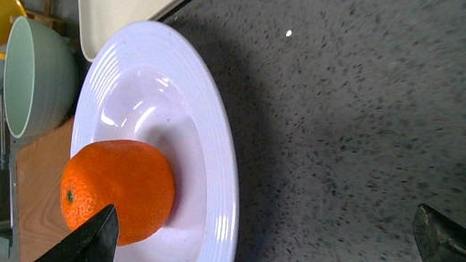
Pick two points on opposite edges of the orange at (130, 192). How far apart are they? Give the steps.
Physical span ≈ 7.3 cm
Edges: (61, 192), (174, 192)
Span in the image = 174 - 61 = 113 px
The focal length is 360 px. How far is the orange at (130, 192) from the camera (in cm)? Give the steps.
Distance from the camera = focal length · physical span / span in the image = 360 · 7.3 / 113 = 23.3 cm
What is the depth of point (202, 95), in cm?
19.2
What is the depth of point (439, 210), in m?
0.133
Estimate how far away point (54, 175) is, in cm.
44.4
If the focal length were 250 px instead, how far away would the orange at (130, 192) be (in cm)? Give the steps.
Distance from the camera = focal length · physical span / span in the image = 250 · 7.3 / 113 = 16.2 cm
